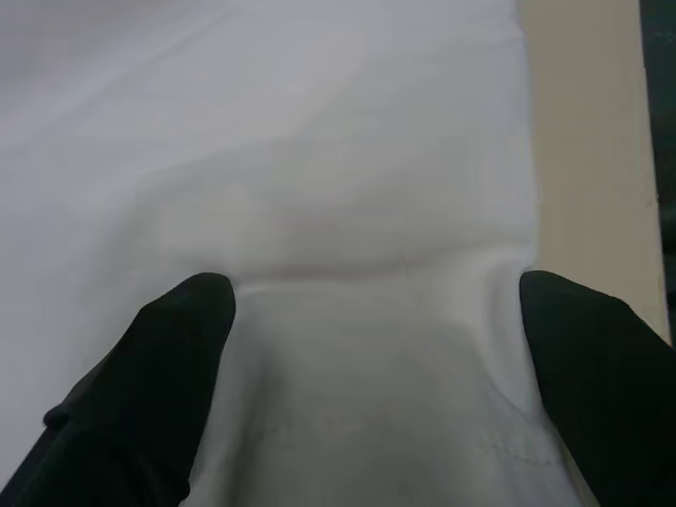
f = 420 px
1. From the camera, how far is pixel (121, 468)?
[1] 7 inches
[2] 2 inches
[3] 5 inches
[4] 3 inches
[2]
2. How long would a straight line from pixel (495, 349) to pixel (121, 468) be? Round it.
3 inches
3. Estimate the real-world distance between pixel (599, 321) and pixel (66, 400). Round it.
3 inches
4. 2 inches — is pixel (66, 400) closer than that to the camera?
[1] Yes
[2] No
[2]
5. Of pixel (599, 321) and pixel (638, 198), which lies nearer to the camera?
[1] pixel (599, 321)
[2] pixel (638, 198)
[1]
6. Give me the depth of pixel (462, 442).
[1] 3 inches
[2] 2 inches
[1]
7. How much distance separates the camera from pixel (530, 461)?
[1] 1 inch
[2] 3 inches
[2]
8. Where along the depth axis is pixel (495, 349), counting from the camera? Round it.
3 inches
